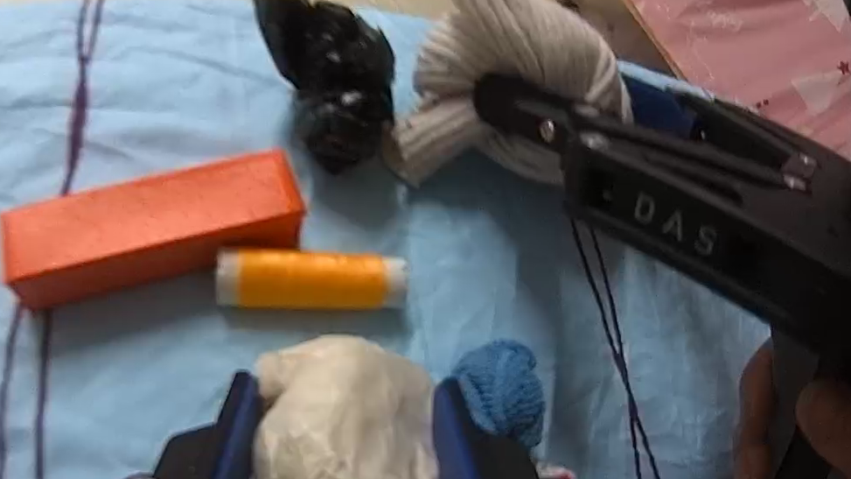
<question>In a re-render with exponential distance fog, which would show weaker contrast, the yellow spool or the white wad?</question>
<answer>the yellow spool</answer>
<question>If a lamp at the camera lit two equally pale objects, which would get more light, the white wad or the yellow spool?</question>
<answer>the white wad</answer>
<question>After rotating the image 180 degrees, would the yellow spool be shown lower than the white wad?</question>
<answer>yes</answer>
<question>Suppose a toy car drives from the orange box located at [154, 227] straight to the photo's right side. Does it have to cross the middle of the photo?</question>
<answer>yes</answer>
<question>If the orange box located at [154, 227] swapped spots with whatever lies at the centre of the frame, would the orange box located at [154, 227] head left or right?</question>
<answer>right</answer>
